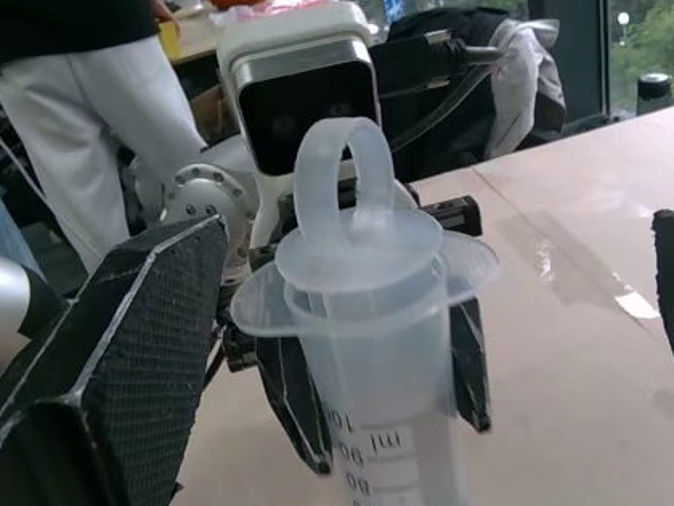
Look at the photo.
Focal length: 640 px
In the comparison between the spot at x=284, y=61 and the spot at x=124, y=338, the closer to the camera is the spot at x=124, y=338.
Between the spot at x=209, y=286 and the spot at x=260, y=253, the object deeper in the scene is the spot at x=260, y=253.
The straight-line distance between the spot at x=260, y=253 and the spot at x=668, y=286 is 154 mm.
The distance from the camera to the spot at x=668, y=286 comes out to 93 mm.
In camera coordinates, the spot at x=158, y=416 has a depth of 77 mm.
Judging by eye, the spot at x=580, y=399 is 405 mm from the camera.
